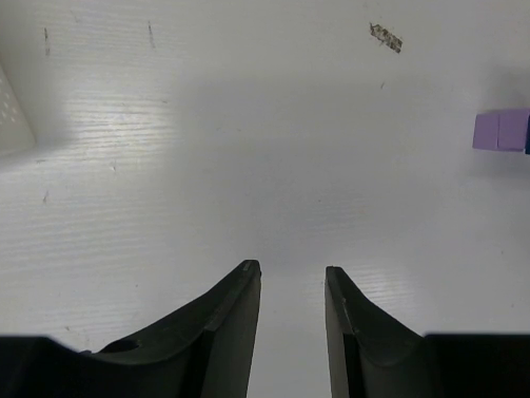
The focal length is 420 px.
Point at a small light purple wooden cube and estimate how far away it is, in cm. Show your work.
Pixel: (499, 129)
Endpoints: (515, 109), (515, 151)
Size in pixels = 151 - 109 = 42 px
Real size: about 3.2 cm
Depth = focal length * real size / size in pixels = 420 * 3.2 / 42 = 32.0 cm
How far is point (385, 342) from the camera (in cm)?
7.8
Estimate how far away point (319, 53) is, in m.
0.311
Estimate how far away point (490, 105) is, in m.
0.363
